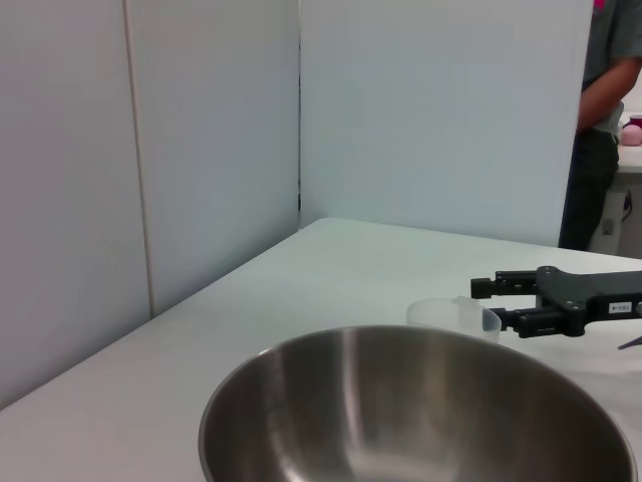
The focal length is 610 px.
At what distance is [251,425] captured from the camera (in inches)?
14.43

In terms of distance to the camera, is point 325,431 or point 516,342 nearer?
point 325,431

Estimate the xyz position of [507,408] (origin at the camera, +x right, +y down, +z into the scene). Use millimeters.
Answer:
(121, 103, 385)

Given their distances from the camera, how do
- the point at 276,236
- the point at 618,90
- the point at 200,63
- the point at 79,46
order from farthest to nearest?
the point at 618,90, the point at 276,236, the point at 200,63, the point at 79,46

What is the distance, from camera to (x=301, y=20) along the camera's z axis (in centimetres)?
89.7

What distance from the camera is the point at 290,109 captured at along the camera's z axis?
909 millimetres

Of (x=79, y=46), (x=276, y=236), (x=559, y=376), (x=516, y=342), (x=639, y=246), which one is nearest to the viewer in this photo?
(x=559, y=376)

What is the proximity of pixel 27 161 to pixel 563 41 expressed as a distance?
2.123 feet

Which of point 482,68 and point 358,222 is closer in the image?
point 482,68

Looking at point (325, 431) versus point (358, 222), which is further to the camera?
point (358, 222)

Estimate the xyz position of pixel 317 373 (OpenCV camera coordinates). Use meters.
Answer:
(0.002, 0.088, 0.411)

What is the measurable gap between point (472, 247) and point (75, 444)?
1.896 ft

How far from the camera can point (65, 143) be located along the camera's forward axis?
51.0cm

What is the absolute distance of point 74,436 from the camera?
45.4 cm

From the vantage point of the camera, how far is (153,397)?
50.1cm

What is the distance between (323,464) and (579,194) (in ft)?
4.154

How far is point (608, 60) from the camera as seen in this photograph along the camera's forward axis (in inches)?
57.74

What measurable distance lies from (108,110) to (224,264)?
28.1 centimetres

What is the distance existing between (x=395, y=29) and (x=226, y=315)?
47.4cm

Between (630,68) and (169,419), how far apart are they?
54.79 inches

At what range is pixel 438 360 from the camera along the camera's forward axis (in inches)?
16.34

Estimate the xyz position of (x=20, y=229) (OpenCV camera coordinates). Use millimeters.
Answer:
(-229, -11, 482)

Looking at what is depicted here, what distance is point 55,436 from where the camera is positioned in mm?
454
